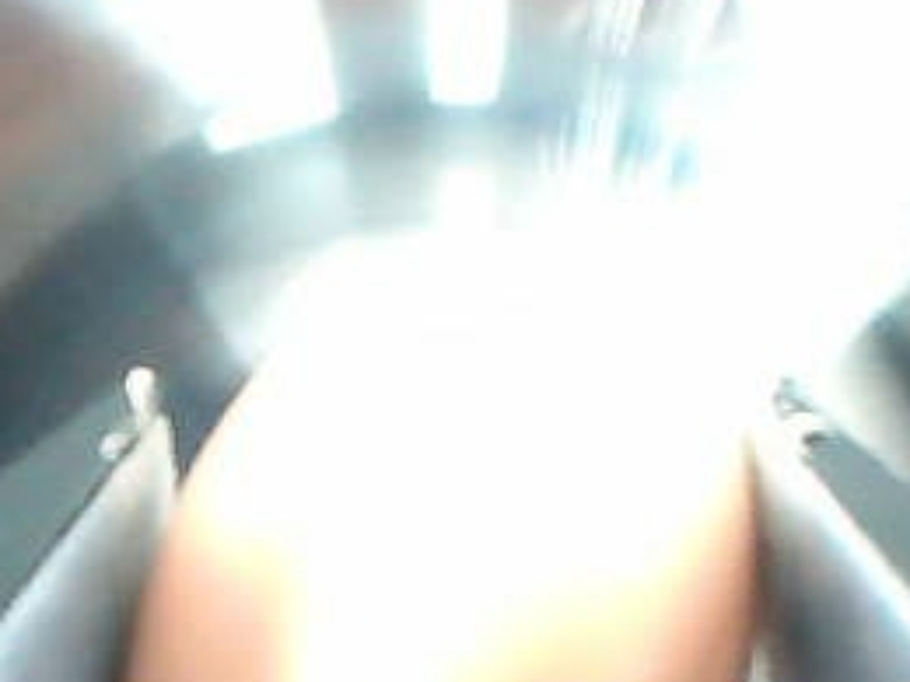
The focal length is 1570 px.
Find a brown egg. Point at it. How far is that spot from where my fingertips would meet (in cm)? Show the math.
Where the fingertips would meet: pixel (446, 418), depth ≈ 13.4 cm
Brown egg: pixel (456, 582), depth ≈ 9.7 cm
Ahead = object depth − fingertip depth = 9.7 − 13.4 = -3.7 cm
Right of the fingertips ≈ 0.1 cm
Down from the fingertips ≈ 0.3 cm
Straight-line distance = √(ahead² + right² + down²) = √((-3.7)² + 0.1² + 0.3²) = 3.7 cm
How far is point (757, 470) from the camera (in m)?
0.12
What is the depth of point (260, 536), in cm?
10.2
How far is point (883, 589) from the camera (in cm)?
10.2
